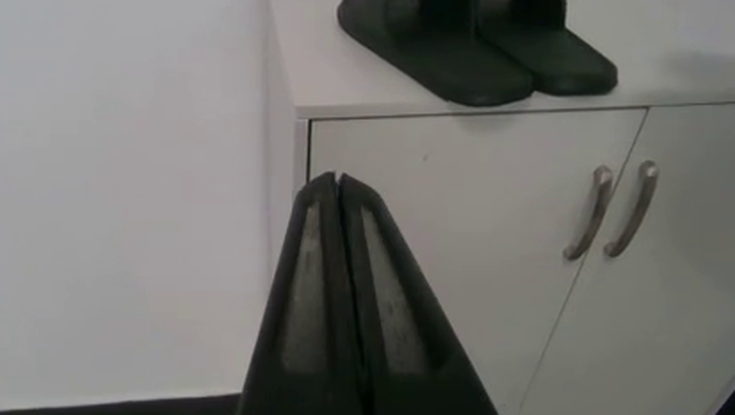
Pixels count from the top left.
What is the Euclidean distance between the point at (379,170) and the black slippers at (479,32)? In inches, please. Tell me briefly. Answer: Just about 6.2 in.
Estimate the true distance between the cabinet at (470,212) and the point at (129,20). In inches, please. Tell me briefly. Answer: Roughly 17.2 in in a straight line.
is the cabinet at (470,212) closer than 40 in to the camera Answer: Yes
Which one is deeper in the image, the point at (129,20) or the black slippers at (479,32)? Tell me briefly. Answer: The point at (129,20) lies farther out.
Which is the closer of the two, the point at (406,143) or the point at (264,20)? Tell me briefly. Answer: the point at (406,143)
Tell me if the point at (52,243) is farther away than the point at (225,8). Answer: Yes
